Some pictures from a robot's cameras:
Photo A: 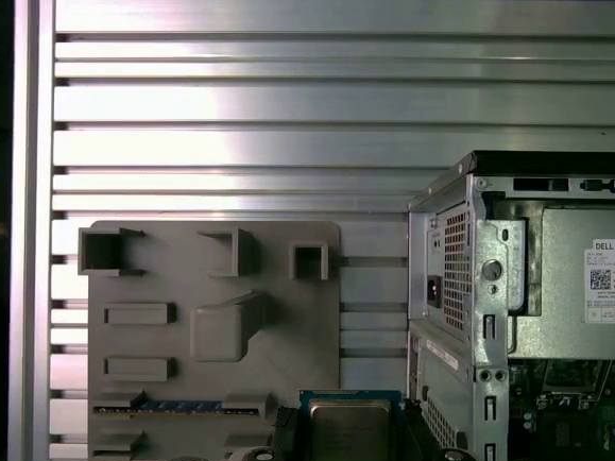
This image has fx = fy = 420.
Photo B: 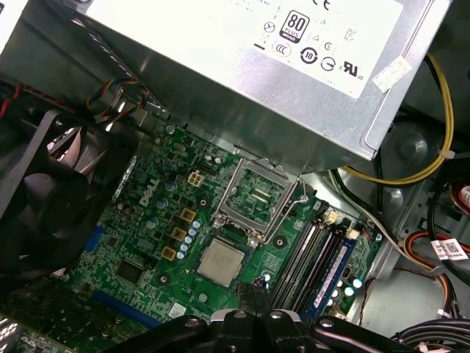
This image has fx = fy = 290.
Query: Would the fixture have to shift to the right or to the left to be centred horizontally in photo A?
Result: Right
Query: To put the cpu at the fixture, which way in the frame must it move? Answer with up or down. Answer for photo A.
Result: Up
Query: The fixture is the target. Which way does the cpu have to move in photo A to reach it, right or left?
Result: Left
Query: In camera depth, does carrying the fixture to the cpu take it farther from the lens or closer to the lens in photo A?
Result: Closer
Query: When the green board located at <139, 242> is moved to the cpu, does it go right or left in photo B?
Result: Right
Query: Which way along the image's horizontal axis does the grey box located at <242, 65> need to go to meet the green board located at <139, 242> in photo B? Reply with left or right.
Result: Left
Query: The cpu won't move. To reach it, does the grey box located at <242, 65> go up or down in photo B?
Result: Down
